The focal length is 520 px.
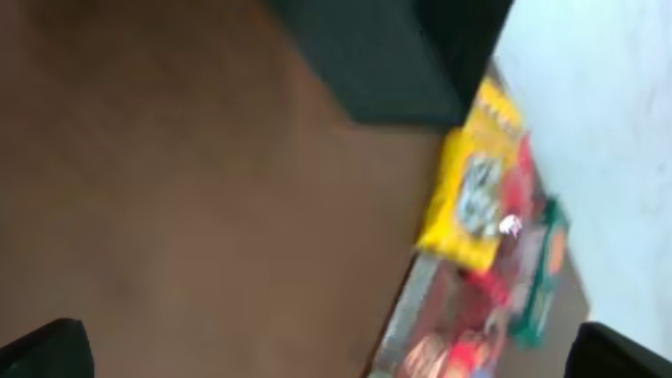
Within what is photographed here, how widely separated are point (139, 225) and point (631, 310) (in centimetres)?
94.5

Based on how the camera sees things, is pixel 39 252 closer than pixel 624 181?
Yes

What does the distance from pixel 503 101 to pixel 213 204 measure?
33.4cm

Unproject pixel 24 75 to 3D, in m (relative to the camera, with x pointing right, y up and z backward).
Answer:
(-0.116, 0.042, -0.188)

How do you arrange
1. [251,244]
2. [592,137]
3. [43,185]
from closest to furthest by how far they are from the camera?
[43,185] → [251,244] → [592,137]

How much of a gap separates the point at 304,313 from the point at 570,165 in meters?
0.469

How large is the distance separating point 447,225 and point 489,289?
10.5cm

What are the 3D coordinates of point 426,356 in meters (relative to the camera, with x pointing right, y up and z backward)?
(0.072, -0.133, -0.420)

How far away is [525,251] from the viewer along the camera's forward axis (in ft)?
1.896

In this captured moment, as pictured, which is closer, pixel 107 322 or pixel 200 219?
pixel 107 322

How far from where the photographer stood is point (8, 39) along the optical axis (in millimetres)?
181

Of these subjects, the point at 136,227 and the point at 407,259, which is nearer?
the point at 136,227

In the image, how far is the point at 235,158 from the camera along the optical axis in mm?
273

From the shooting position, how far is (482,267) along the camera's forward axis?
1.593ft

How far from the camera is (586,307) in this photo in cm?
97.8

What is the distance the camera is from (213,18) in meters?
0.249

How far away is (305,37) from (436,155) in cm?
19.9

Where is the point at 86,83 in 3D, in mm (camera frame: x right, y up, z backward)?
(-101, 43, -207)

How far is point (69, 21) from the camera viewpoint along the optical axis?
19.7 cm

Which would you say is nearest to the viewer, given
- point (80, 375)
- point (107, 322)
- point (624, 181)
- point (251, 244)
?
point (80, 375)

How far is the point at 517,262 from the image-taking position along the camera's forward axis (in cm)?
54.6

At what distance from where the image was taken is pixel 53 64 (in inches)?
7.68

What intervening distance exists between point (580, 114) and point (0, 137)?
22.18 inches
